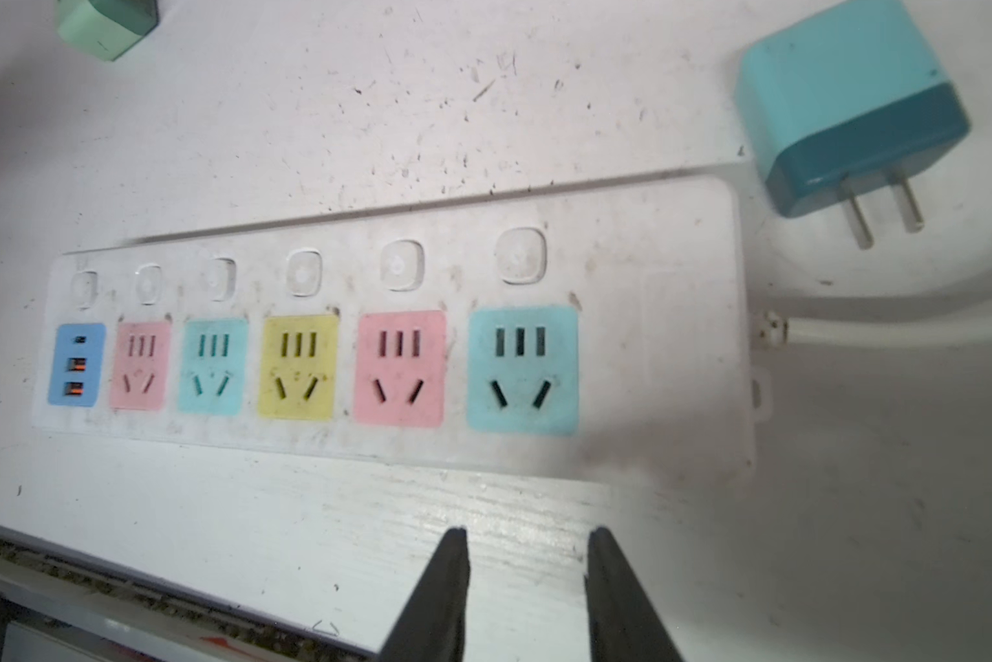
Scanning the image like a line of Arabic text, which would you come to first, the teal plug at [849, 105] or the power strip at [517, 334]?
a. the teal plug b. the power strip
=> a
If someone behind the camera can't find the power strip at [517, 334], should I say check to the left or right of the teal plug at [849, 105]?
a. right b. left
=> b
